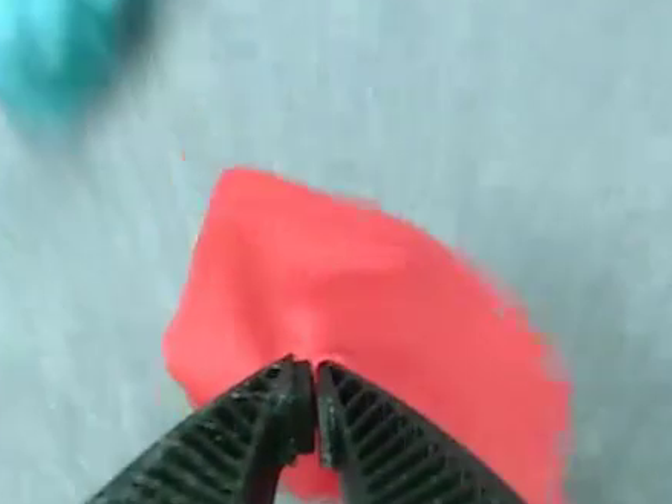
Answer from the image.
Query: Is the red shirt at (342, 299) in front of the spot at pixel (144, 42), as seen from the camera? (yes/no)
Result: Yes.
